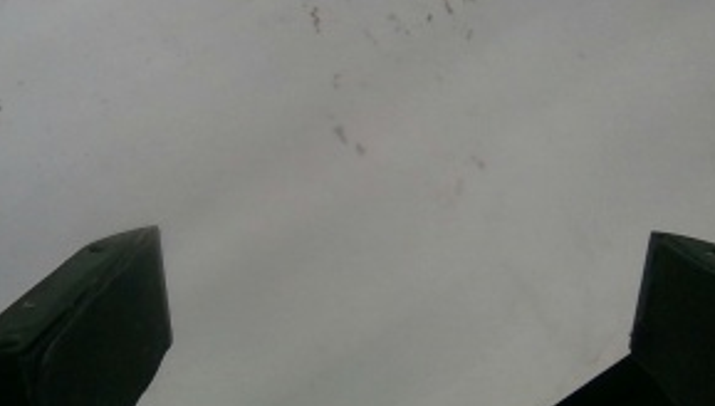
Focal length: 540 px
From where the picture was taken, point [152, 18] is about 8 in away.
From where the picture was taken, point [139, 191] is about 8 in away.
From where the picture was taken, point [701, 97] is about 10 in away.
